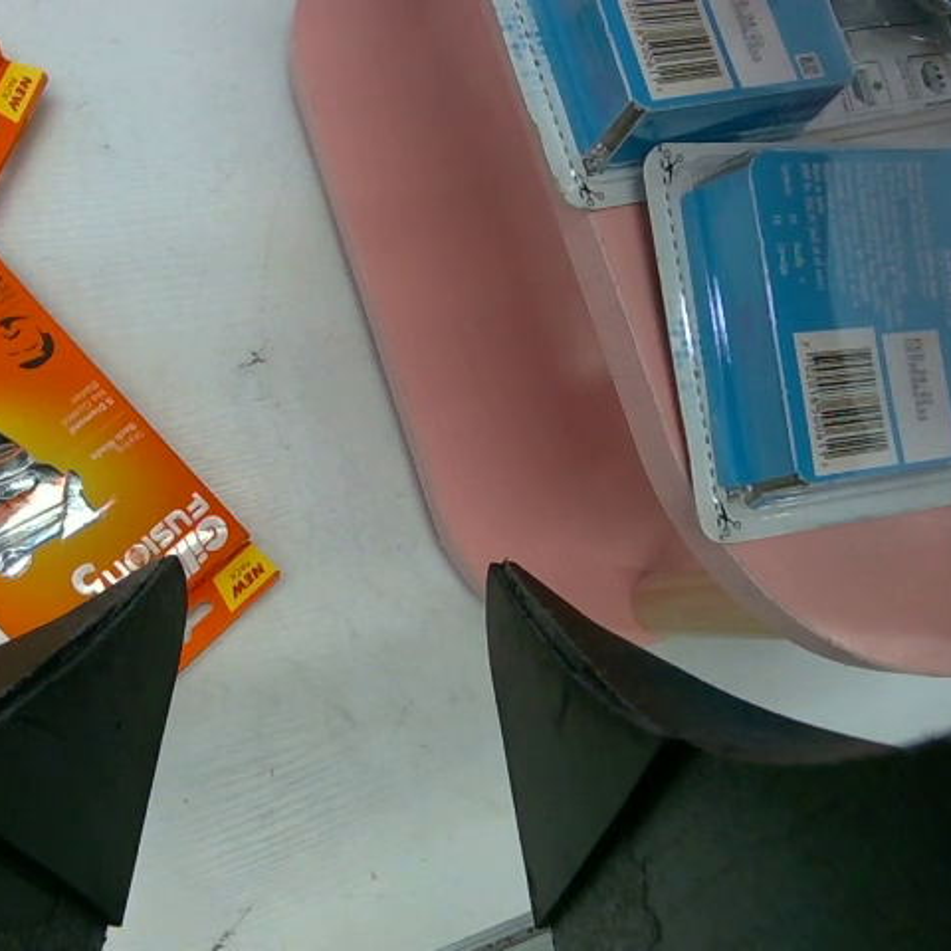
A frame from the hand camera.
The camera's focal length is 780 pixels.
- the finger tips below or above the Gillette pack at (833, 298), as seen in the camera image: Below.
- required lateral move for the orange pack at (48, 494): Left.
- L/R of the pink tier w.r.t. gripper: Right.
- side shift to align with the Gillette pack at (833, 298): 11.7 centimetres to the right.
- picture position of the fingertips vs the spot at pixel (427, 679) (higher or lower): Higher.
